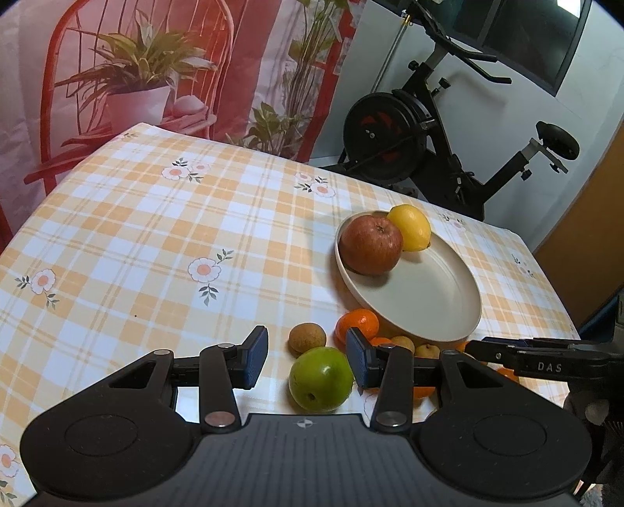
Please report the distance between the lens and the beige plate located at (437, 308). 31.1 centimetres.
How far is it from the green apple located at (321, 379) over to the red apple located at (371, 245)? 14.7 centimetres.
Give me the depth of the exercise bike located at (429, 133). 114.4 centimetres.
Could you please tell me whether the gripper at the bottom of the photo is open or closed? The gripper is open, with a gap between its two fingers.
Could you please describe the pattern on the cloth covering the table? It has a checked pattern decorated with small flowers and leaves.
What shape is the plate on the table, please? Round
